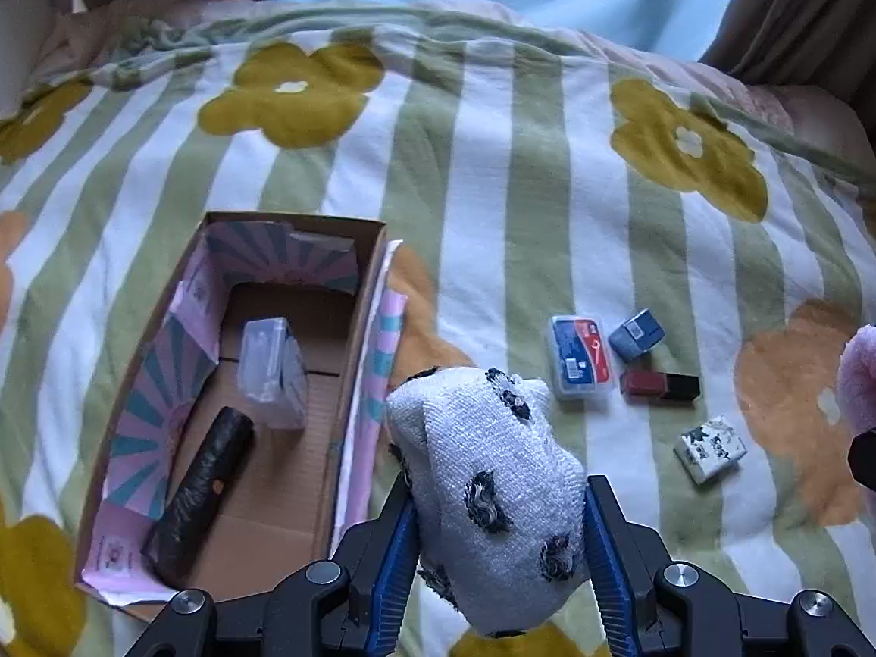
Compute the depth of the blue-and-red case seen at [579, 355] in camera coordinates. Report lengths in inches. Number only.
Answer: 16
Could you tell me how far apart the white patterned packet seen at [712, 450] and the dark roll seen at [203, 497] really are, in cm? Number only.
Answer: 43
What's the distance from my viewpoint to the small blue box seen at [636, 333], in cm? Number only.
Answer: 43
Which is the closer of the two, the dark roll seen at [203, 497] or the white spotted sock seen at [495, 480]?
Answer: white spotted sock
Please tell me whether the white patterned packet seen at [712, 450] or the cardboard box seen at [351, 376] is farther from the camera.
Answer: white patterned packet
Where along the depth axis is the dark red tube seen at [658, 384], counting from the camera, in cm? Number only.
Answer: 43
